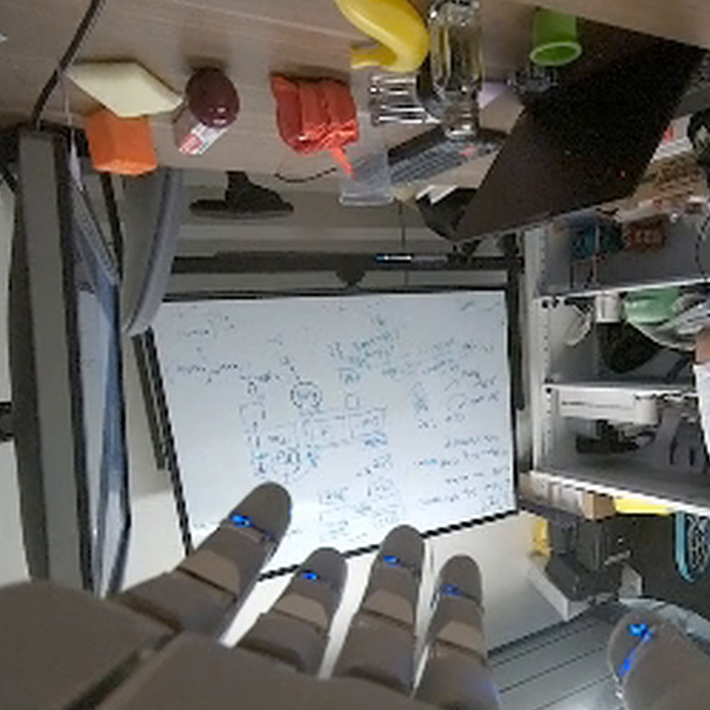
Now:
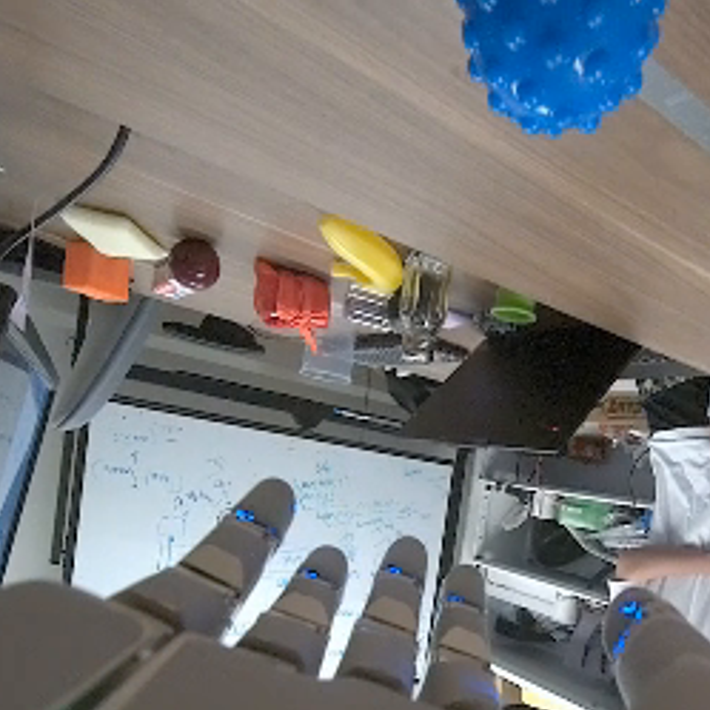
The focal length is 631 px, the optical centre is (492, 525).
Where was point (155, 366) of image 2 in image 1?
[195, 255]
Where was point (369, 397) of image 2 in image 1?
[406, 238]
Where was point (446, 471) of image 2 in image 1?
[500, 297]
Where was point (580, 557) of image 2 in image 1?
[653, 354]
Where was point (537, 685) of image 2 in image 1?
[629, 491]
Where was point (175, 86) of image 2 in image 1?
out of view
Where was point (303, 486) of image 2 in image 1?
[363, 344]
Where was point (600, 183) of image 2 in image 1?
out of view
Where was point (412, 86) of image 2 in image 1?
out of view
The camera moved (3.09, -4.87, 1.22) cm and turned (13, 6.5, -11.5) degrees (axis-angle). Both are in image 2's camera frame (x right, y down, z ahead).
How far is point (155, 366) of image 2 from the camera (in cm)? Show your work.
Same point in image 1: (195, 255)
Lens distortion: small, but non-square pixels can throw off triangulation
Depth by eye ≈ 167.8 cm
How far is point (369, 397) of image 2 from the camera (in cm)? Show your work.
Same point in image 1: (406, 238)
Lens distortion: small, but non-square pixels can throw off triangulation
Depth by eye ≈ 209.5 cm
